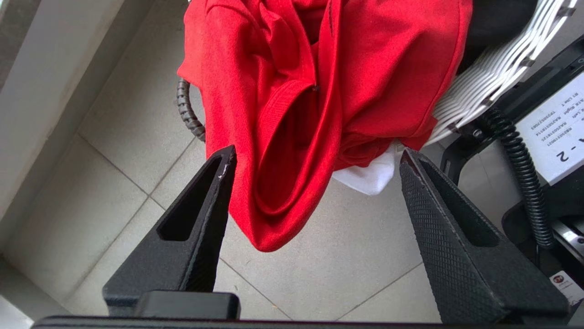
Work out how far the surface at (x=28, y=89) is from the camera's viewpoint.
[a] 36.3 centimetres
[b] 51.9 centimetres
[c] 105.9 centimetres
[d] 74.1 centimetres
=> b
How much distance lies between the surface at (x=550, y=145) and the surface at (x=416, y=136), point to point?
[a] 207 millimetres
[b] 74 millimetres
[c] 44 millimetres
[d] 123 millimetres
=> a
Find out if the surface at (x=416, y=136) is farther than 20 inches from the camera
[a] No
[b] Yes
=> a
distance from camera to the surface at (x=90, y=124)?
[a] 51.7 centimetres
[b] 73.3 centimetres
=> b
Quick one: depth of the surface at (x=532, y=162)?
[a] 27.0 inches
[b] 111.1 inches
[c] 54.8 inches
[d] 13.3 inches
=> d
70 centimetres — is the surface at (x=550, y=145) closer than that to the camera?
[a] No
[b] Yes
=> b
